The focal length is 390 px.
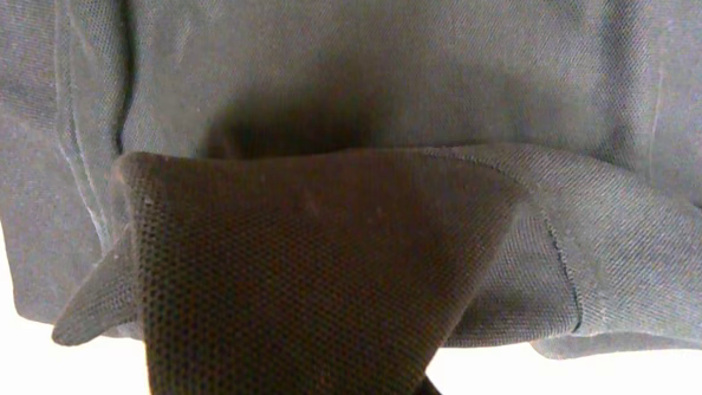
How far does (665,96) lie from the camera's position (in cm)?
13.0

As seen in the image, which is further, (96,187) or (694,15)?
(96,187)

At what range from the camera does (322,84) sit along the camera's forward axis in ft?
0.45

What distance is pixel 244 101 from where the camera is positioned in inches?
5.48

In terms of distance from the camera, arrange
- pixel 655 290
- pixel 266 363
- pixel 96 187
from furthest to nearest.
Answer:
1. pixel 96 187
2. pixel 655 290
3. pixel 266 363

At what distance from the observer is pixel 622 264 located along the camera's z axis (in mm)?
120

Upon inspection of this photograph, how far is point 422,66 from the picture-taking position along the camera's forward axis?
13.3 cm

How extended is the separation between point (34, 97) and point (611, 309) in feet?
0.71

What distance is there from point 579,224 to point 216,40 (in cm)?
13.9

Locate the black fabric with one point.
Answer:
(303,298)

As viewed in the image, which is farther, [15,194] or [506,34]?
[15,194]

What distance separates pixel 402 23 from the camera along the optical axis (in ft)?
0.42

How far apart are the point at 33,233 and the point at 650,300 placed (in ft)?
0.77

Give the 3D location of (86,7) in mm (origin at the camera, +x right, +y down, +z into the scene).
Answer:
(-91, -66, 131)

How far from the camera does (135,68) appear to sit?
0.14 metres

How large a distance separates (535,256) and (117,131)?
0.513 feet

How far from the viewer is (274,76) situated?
136 millimetres

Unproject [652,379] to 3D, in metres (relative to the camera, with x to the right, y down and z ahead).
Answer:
(0.139, 0.083, 0.175)
